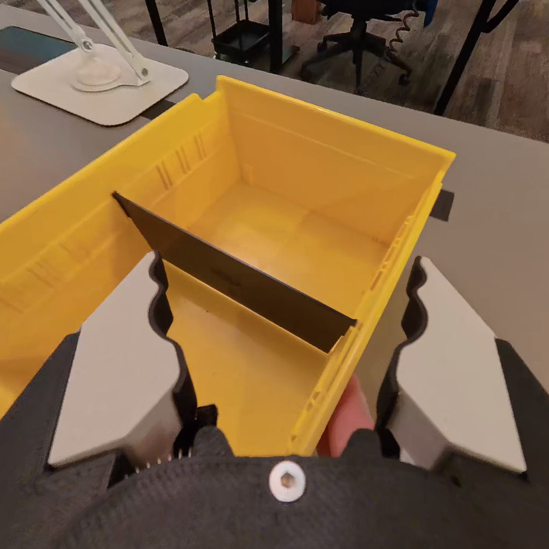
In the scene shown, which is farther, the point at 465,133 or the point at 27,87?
the point at 27,87

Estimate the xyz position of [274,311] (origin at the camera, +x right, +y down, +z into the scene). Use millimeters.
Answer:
(0, 27, 217)

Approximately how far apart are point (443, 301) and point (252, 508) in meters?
0.08

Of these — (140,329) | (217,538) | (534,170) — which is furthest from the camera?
(534,170)

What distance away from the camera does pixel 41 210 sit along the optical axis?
18.5 centimetres

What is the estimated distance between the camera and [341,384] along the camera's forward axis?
0.412ft

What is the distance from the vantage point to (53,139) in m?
0.40

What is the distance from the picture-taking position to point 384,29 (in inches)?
87.63

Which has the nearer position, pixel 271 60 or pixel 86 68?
pixel 86 68

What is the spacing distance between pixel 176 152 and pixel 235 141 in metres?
0.07

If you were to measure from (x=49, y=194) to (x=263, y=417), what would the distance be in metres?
0.20

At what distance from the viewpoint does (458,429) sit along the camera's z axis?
60 mm

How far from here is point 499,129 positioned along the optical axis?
1573mm

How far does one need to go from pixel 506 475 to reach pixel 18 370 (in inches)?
10.36

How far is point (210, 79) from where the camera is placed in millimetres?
471

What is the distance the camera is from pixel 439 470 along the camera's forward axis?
0.06m

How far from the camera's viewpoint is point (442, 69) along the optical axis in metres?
1.91

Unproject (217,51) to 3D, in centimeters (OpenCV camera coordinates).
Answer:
(-36.6, -145.1, 197.0)

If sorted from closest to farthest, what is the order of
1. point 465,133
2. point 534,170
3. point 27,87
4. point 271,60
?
point 534,170, point 465,133, point 27,87, point 271,60

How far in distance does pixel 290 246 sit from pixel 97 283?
16.4 centimetres

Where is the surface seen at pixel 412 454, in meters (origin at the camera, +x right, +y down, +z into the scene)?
(0.032, 0.042, 0.066)

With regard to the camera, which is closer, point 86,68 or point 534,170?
point 534,170

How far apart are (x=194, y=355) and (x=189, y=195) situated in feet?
0.48
